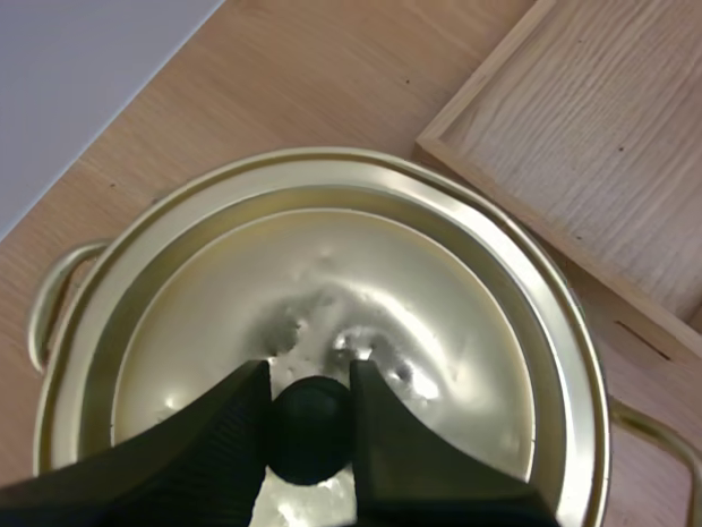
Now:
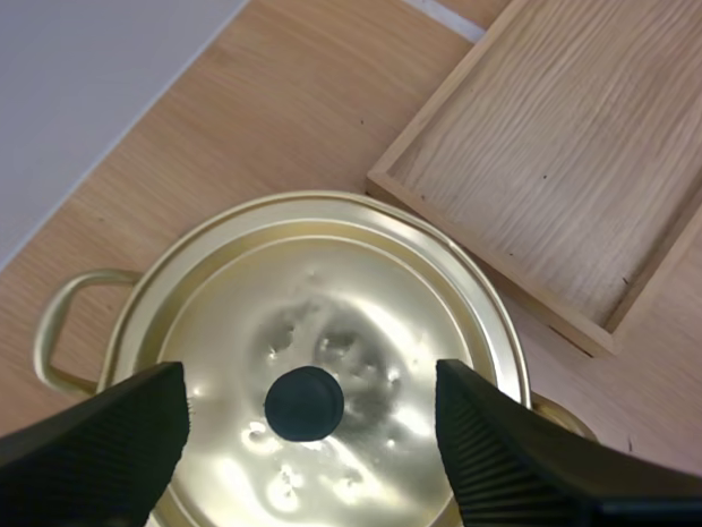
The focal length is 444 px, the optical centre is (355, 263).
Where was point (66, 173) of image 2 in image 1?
[75, 133]
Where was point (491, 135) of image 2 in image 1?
[560, 99]
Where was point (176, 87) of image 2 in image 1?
[198, 39]
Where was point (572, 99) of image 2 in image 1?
[657, 58]
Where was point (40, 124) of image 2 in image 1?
[47, 77]
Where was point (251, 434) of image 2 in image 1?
hidden
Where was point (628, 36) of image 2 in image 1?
out of view
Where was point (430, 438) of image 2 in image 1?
hidden
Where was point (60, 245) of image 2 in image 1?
[67, 212]
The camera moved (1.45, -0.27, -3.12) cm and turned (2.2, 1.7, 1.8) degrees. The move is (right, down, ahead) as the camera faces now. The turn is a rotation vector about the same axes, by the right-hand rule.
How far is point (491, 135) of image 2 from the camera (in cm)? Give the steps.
In image 1: (560, 99)
Lens distortion: small
Without the rotation = (560, 99) rotated by (-2.2, -1.7, -1.8) degrees = (537, 114)
Parallax in x = 537 − 491 = 46 px
Pixels from centre = 537 − 355 = 182 px
Depth = (focal length × move right − pixels from centre × move ahead) / parallax = (444 × 1.45 − 182 × (-3.12)) / 46 = (643.8 − (-567.84)) / 46 = 1211.64 / 46 = 26.3 cm
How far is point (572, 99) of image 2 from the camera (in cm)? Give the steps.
In image 1: (657, 58)
Lens distortion: small
Without the rotation = (657, 58) rotated by (-2.2, -1.7, -1.8) degrees = (627, 73)
Parallax in x = 627 − 572 = 55 px
Pixels from centre = 627 − 355 = 272 px
Depth = (focal length × move right − pixels from centre × move ahead) / parallax = (444 × 1.45 − 272 × (-3.12)) / 55 = (643.8 − (-848.64)) / 55 = 1492.44 / 55 = 27.1 cm
